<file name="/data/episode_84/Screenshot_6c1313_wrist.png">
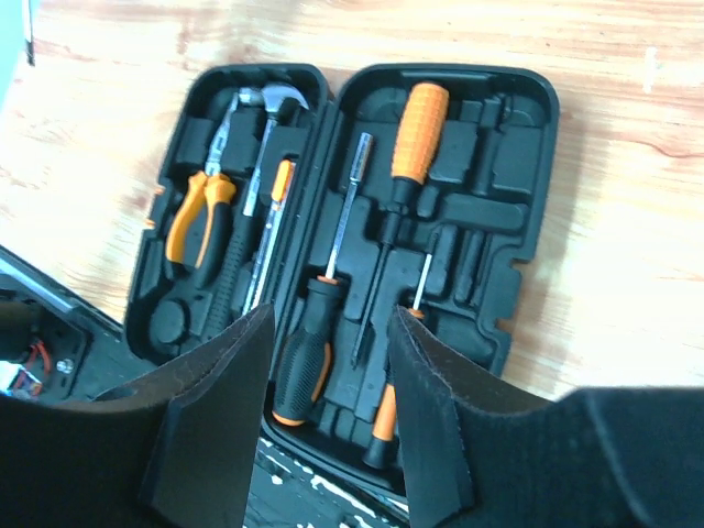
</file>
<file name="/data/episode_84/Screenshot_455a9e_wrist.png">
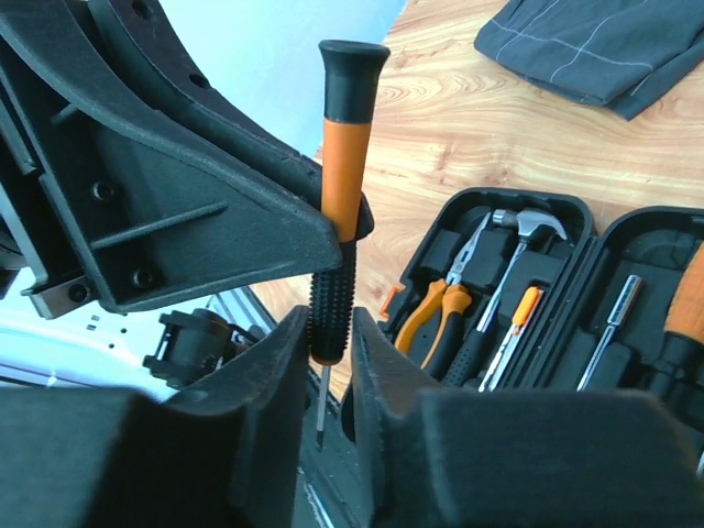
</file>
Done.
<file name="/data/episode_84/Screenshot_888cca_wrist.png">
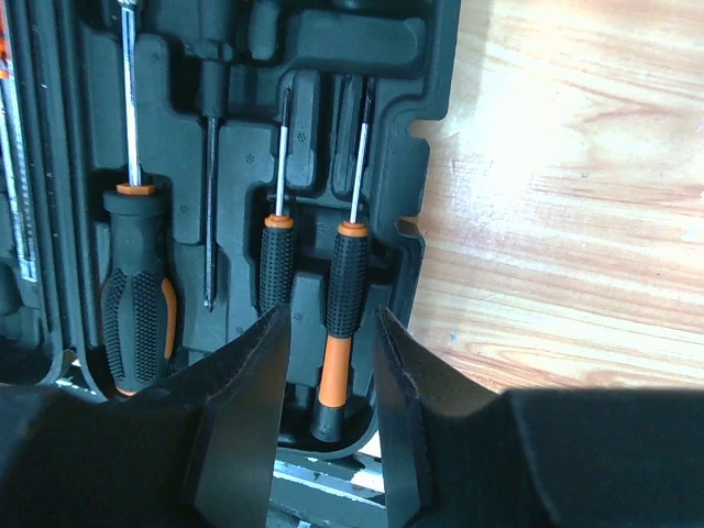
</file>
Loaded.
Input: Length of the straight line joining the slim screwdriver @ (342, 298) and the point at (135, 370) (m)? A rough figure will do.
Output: They're about 0.10m apart.
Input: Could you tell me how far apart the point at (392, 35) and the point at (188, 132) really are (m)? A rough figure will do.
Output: About 0.08m.
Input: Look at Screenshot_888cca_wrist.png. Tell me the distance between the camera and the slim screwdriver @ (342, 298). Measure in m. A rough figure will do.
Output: Approximately 0.17m.
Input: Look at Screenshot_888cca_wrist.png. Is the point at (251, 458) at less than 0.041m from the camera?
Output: no
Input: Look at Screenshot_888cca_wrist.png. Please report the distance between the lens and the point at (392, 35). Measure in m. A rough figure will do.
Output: The camera is 0.16m from the point at (392, 35).
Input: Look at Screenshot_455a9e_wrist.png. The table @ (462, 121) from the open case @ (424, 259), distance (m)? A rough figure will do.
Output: Approximately 0.19m.
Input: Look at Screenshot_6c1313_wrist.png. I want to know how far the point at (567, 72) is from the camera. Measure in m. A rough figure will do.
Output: Somewhere near 0.26m.
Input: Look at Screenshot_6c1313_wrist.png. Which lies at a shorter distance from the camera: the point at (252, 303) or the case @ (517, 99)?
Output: It looks like the case @ (517, 99) is nearer.
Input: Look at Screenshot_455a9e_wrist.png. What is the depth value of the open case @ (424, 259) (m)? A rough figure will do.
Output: Roughly 0.40m from the viewpoint.
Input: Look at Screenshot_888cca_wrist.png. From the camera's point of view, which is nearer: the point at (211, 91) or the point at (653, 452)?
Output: The point at (653, 452) is nearer the lens.
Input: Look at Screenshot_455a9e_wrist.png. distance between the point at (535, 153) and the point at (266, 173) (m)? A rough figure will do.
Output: About 0.34m, straight-line.
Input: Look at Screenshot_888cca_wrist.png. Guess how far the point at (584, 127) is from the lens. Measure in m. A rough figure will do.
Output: Roughly 0.16m from the viewpoint.
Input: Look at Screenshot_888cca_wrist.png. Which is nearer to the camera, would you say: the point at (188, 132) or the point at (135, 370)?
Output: The point at (188, 132) is in front.
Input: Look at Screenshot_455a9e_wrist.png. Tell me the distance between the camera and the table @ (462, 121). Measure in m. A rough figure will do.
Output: 0.49m.
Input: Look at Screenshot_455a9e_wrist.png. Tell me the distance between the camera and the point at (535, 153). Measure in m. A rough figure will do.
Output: I'd say 0.39m.
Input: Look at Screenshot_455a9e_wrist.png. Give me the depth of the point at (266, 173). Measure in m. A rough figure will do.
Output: 0.13m.
